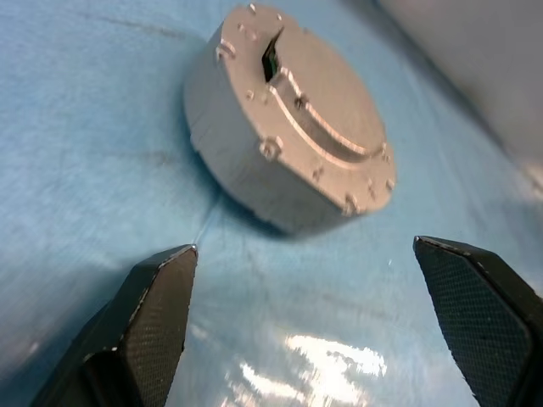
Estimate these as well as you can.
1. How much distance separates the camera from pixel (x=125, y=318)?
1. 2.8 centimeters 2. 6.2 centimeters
2. 6.2 centimeters
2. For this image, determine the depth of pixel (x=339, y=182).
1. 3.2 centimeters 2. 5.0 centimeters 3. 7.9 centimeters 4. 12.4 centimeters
4. 12.4 centimeters
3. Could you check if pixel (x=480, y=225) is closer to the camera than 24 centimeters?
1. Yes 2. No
2. No
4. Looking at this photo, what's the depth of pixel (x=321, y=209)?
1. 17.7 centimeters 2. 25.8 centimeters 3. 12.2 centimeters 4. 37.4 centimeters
3. 12.2 centimeters
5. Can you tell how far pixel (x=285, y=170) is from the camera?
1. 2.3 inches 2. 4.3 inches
2. 4.3 inches
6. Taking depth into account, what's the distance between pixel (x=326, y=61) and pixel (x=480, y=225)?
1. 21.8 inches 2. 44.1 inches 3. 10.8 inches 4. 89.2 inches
3. 10.8 inches
